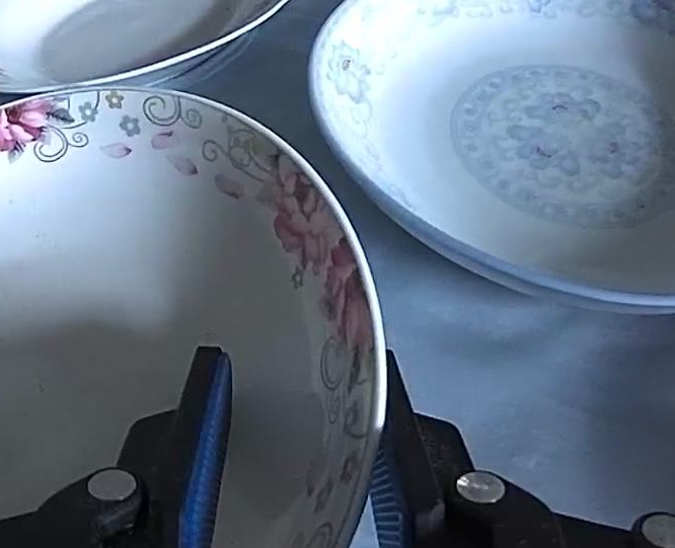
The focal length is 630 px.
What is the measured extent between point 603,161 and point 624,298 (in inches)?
3.17

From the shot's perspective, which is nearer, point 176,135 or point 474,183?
point 176,135

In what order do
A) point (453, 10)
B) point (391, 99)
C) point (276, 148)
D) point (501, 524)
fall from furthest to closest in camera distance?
point (453, 10) → point (391, 99) → point (276, 148) → point (501, 524)

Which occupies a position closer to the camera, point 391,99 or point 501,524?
point 501,524

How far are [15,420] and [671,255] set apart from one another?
18.0 centimetres

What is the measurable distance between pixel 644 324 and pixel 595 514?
0.177ft

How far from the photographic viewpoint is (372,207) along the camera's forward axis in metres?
0.18

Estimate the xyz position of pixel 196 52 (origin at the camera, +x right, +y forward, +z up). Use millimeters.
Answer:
(-47, 194, 73)

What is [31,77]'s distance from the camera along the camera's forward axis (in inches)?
9.31

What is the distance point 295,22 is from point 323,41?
8.4 centimetres

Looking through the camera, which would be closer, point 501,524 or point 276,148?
point 501,524

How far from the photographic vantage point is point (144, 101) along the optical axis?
0.525 feet

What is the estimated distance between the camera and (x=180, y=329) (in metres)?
0.15

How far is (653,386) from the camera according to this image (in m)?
0.14

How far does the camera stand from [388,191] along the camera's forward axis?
5.86 inches

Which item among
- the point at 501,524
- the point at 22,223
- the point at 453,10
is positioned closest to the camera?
the point at 501,524

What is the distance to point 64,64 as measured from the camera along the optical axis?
9.73 inches

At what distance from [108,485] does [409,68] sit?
0.18m

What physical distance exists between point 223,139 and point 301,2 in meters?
0.15

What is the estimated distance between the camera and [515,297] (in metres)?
0.16

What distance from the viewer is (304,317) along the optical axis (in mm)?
134

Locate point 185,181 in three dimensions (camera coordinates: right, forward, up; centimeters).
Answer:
(-4.0, 15.9, 2.4)

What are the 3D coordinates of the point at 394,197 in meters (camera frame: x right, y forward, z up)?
(0.015, 0.157, 0.019)
